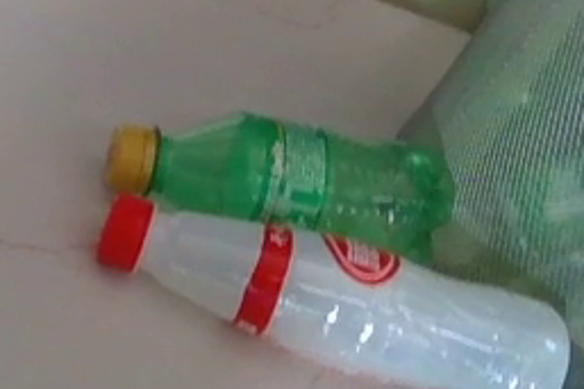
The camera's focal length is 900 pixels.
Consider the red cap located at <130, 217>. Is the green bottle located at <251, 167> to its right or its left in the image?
right
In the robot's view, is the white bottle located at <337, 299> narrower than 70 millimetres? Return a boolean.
true
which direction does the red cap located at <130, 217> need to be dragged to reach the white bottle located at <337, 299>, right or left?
right
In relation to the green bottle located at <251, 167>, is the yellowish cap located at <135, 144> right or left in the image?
left
